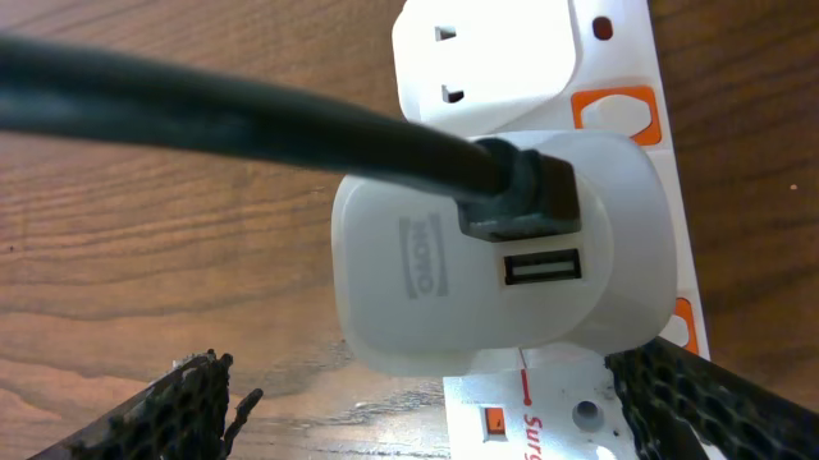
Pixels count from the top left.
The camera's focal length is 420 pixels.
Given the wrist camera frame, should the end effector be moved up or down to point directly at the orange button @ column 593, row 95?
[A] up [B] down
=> [A] up
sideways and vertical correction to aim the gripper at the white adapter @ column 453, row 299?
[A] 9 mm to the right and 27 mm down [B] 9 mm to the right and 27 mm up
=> [B] 9 mm to the right and 27 mm up
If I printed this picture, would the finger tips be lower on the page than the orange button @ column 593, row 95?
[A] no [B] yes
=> [B] yes
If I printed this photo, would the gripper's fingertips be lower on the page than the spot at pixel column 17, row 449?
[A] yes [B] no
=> [B] no
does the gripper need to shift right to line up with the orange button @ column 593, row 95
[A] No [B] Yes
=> [B] Yes
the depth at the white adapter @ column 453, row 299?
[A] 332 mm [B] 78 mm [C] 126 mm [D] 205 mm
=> [B] 78 mm
